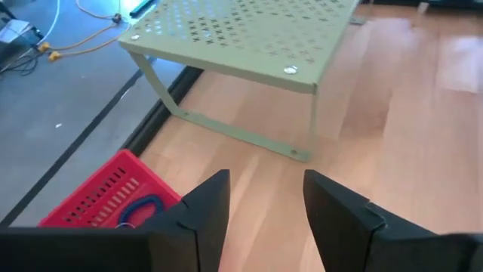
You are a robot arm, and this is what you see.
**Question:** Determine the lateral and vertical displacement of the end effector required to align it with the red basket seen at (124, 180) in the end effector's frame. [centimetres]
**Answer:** The gripper should go 15.1 cm left and 8.9 cm down.

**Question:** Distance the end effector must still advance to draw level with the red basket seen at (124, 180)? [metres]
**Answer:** 0.155 m or so.

